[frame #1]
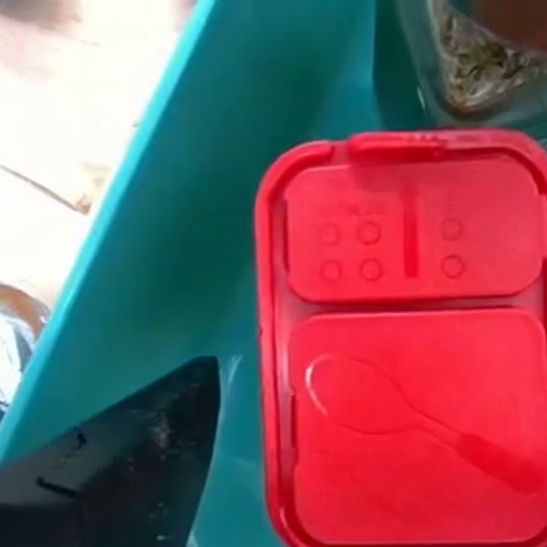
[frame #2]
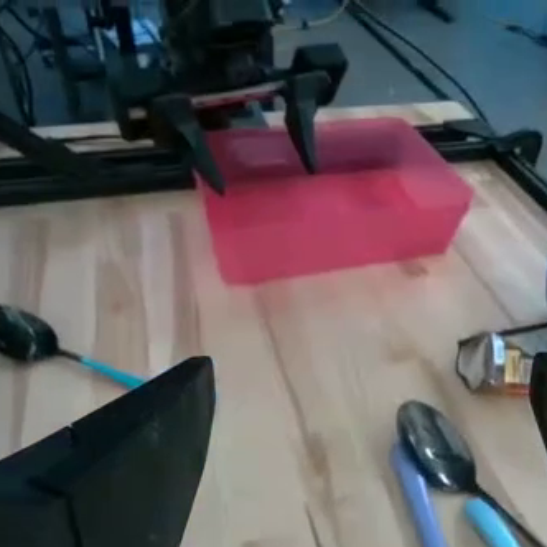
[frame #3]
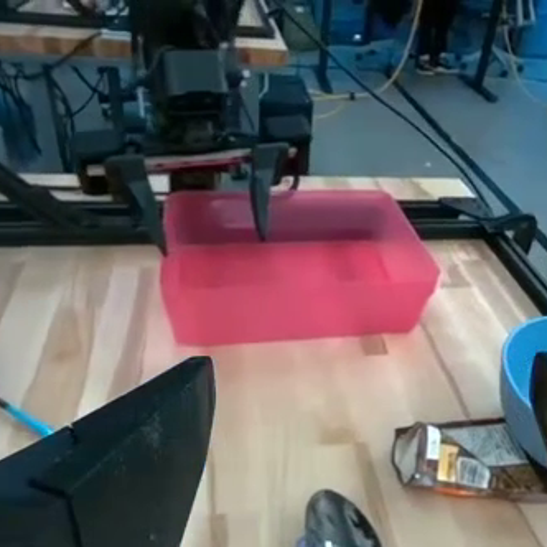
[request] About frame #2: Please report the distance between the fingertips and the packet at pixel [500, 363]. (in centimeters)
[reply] I estimate 31.8 centimeters.
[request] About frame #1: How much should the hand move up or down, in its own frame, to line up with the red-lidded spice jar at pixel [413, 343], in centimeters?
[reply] Nudge it 2.0 centimeters up.
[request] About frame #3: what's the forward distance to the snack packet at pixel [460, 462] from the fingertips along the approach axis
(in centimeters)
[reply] The snack packet at pixel [460, 462]: 21.8 centimeters.
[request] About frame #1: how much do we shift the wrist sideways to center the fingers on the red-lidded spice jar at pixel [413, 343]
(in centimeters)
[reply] About 0.1 centimeters to the right.
